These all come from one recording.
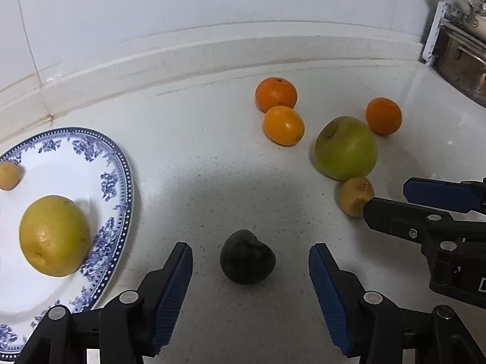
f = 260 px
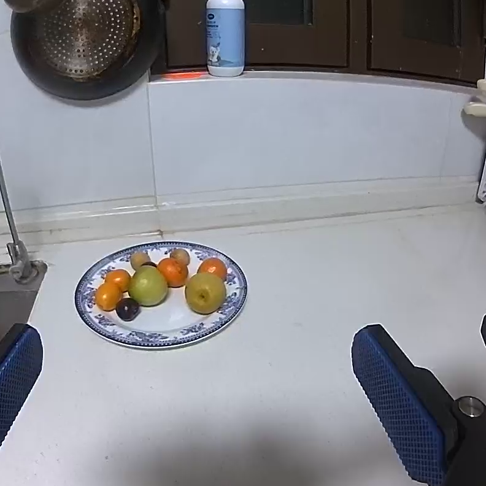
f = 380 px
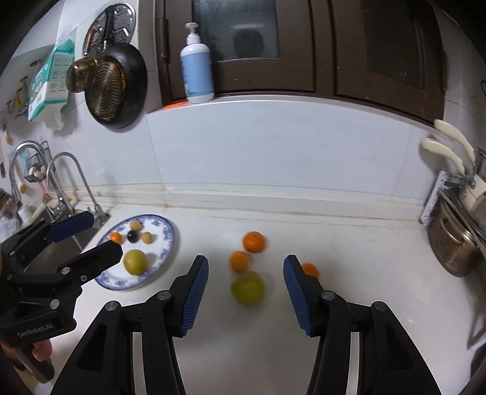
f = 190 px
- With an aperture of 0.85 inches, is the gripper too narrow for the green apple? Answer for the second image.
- Yes
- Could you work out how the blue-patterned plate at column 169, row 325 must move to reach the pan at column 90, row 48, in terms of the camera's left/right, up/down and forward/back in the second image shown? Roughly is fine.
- Left by 4 inches, up by 14 inches, forward by 2 inches
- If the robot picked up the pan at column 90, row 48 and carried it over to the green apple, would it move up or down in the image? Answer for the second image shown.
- Down
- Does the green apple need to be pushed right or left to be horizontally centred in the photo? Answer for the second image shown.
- Right
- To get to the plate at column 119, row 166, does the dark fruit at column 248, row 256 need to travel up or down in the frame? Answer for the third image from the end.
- Up
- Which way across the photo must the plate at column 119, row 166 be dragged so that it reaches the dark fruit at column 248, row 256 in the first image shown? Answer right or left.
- Right
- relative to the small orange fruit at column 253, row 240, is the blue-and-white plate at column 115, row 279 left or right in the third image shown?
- Left
